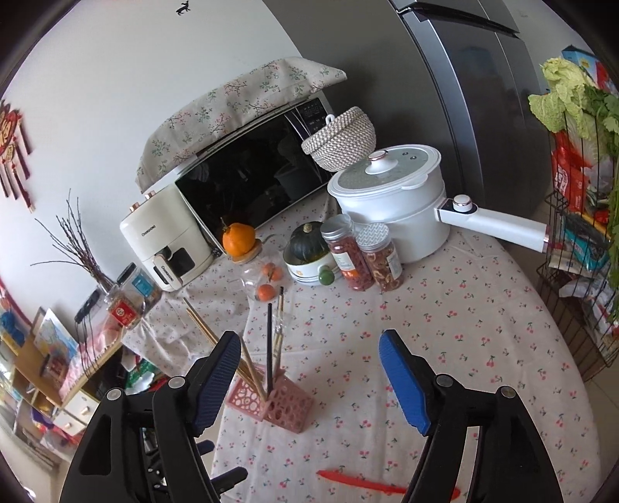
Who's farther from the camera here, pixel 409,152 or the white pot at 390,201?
pixel 409,152
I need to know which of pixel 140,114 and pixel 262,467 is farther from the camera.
pixel 140,114
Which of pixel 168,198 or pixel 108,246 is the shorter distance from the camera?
pixel 168,198
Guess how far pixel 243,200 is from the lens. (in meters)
0.594m
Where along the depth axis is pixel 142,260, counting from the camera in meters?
0.618m
